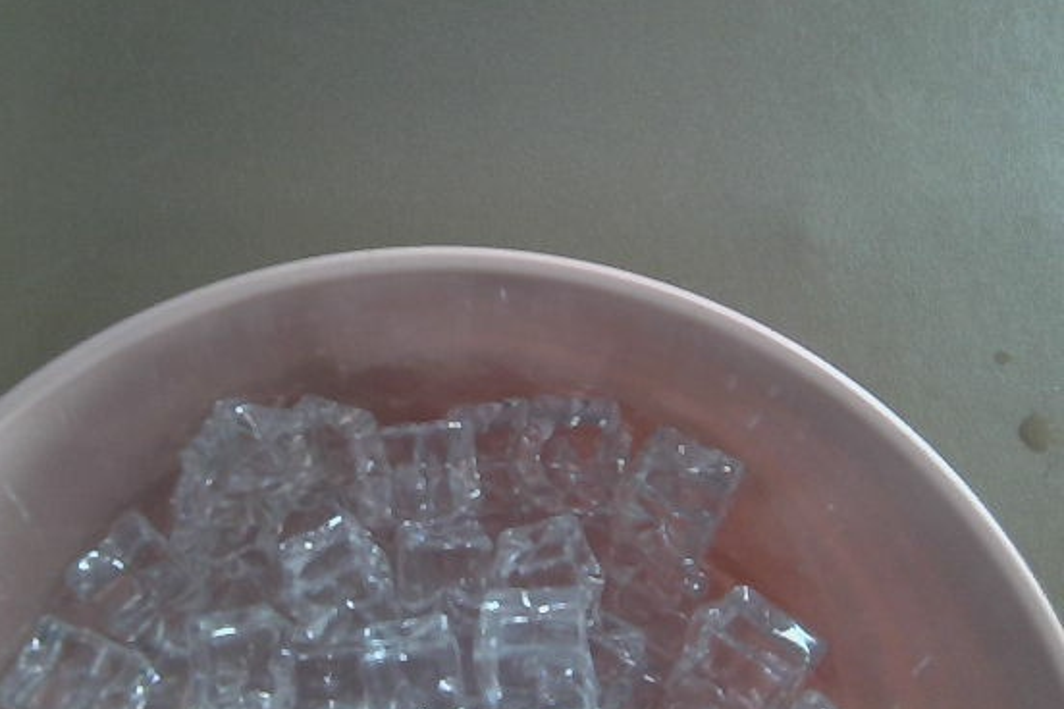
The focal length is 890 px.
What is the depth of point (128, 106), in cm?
22.9
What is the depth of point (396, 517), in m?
0.181
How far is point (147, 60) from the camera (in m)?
0.229
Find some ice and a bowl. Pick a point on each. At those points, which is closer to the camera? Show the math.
Ice: pixel (411, 675), depth ≈ 17.7 cm
Bowl: pixel (856, 530), depth ≈ 15.4 cm
Compare the depths: 15.4 < 17.7
Answer: bowl
